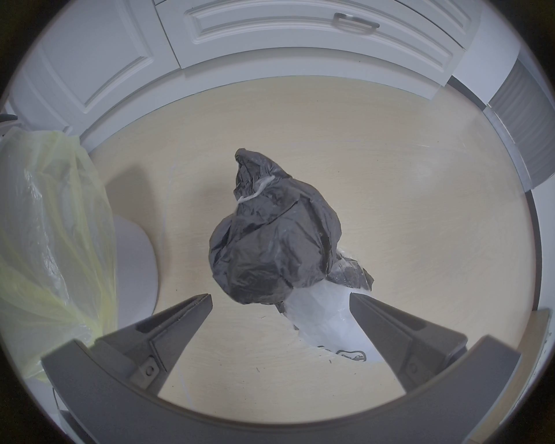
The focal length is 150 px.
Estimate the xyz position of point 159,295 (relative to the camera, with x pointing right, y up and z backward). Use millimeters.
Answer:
(-173, -107, -170)

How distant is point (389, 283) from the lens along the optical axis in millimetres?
157

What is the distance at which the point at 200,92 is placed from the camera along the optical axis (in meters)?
0.293

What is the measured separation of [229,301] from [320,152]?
9.71 inches

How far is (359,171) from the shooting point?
204 millimetres

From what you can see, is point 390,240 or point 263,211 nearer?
point 263,211

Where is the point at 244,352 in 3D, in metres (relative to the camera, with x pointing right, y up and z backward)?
(-0.040, -0.157, -0.143)

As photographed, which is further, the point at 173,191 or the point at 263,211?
the point at 173,191

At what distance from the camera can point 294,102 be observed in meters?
0.256

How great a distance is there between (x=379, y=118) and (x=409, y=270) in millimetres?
300

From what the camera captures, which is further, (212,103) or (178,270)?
(212,103)

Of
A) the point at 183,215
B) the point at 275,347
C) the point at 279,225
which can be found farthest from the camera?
the point at 183,215

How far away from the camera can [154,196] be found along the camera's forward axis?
21.4 cm

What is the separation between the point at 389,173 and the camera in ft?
0.661

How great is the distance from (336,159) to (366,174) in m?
0.051

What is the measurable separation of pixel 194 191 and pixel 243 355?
0.236 metres

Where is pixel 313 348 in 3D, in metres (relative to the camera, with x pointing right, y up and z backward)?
(0.043, -0.148, -0.142)

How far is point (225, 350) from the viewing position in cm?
14.4

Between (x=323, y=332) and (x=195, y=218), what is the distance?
0.667 feet

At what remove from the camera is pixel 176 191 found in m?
0.213

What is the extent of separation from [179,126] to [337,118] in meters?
0.331

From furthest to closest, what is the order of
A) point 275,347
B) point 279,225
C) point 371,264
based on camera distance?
point 371,264 > point 275,347 > point 279,225

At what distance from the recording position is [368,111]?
0.809ft
